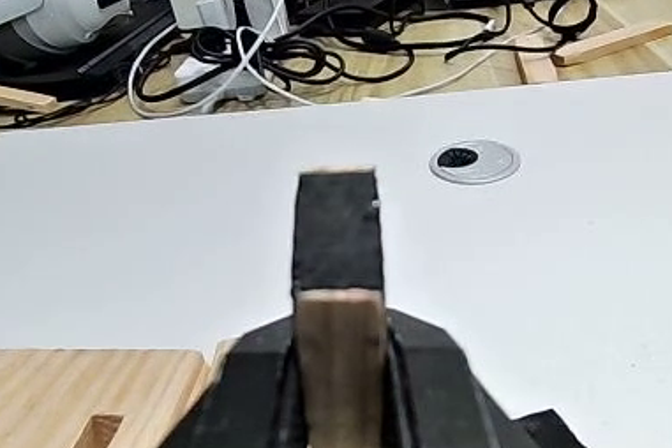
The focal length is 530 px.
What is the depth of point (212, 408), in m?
0.07
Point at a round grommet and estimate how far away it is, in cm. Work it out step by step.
Location: (471, 163)
Opposite edges: (430, 167), (518, 158)
Size in pixels = √((518 - 430)² + (167 - 158)²) = 88 px
True size ≈ 5.7 cm
Depth = focal length × true size / size in pixels = 530 × 5.7 / 88 = 34.3 cm
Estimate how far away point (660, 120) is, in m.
0.36
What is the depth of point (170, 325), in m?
0.27
